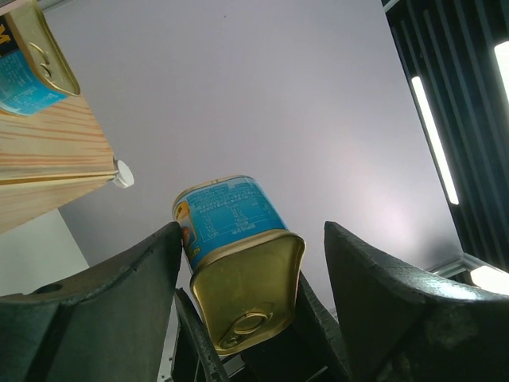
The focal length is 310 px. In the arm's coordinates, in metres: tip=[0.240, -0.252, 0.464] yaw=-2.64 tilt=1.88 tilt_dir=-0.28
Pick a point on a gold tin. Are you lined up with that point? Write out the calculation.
Gold tin: pixel (244, 256)
Spot straight below the gripper: (252, 230)
Offset right in the image ~ 0.007 m (measured parallel to the ground, though from here the point appears left of the landing spot)
Offset up in the image ~ -0.014 m
Image right, in the arm's axes = (cos(yaw), sin(yaw)) = (cos(-2.64), sin(-2.64)) = (-0.877, -0.481)
Image up, in the arm's axes = (-sin(yaw), cos(yaw)) = (0.481, -0.877)
Move = offset right * image right + offset up * image up = 0.007 * (-0.877, -0.481) + (-0.014) * (0.481, -0.877) = (-0.013, 0.009) m
New position = tip + move = (0.240, -0.252) + (-0.013, 0.009) = (0.227, -0.243) m
Distance to move = sqrt((-0.013)**2 + 0.009**2) = 0.016 m
Lined up (within 0.02 m)? 0.016 < 0.02, so yes
